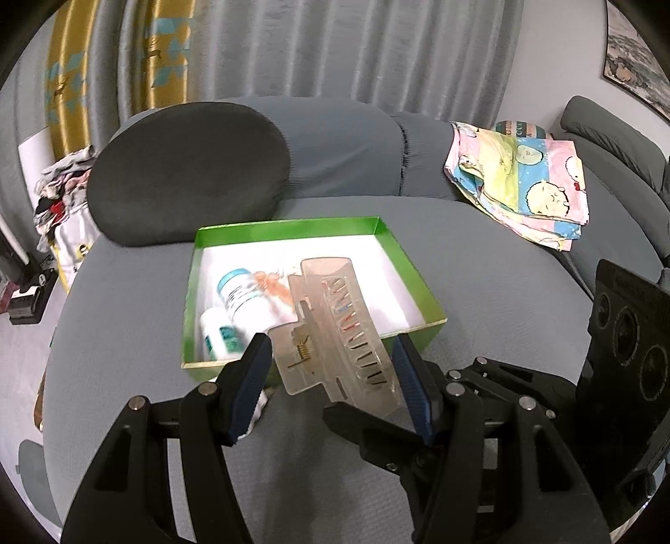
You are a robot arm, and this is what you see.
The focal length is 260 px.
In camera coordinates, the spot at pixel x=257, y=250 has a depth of 36 centimeters.
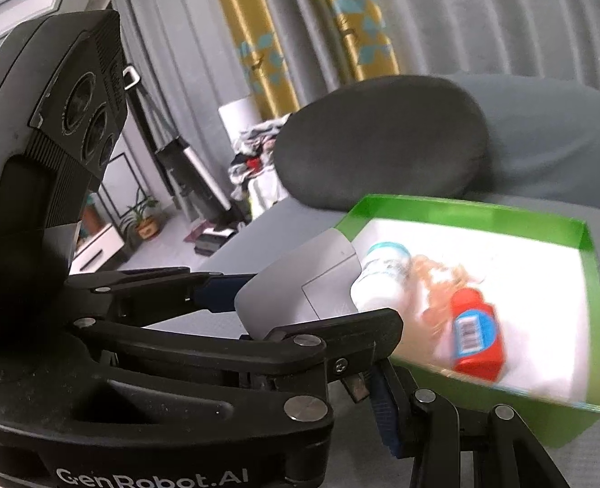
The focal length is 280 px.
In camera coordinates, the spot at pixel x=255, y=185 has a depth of 74 centimeters.
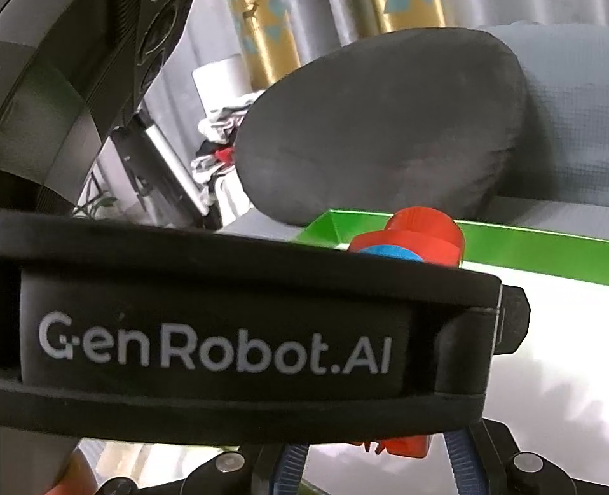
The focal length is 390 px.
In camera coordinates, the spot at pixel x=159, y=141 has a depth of 128 centimeters.
